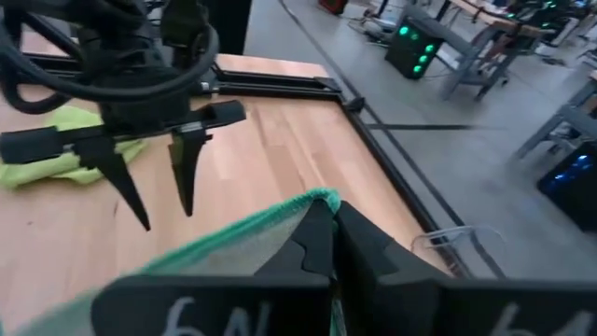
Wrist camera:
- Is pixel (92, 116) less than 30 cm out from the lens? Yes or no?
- No
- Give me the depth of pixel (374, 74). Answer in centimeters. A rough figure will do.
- About 321 cm
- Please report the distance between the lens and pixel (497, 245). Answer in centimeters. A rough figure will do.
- About 184 cm
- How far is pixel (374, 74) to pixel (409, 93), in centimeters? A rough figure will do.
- About 43 cm
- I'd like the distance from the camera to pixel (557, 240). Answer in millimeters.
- About 2043 mm
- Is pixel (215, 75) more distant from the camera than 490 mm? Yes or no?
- Yes
